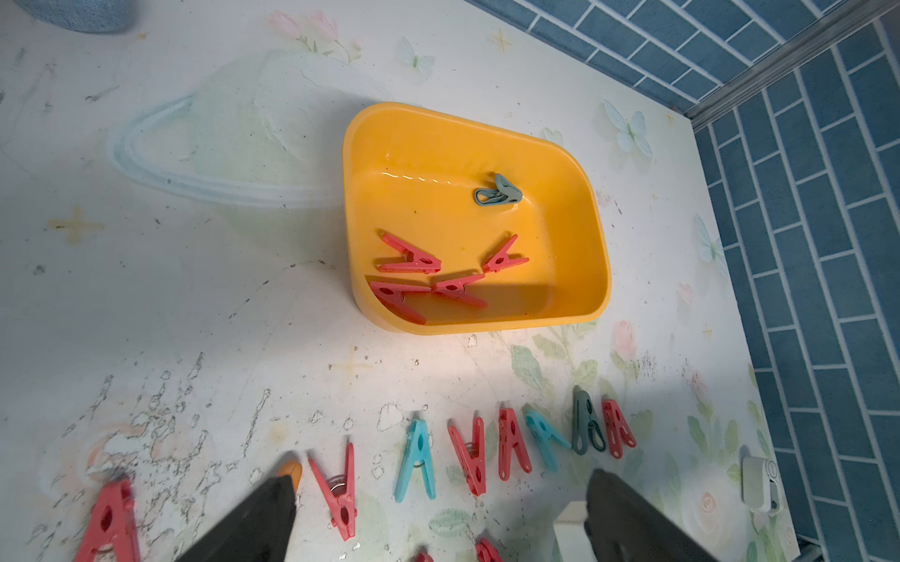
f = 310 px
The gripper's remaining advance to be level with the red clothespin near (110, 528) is 3.4 cm.
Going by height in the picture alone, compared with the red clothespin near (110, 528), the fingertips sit higher.
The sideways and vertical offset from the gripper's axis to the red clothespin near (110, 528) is 17.4 cm left and 8.7 cm down.
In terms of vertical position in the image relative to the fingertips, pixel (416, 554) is further down.
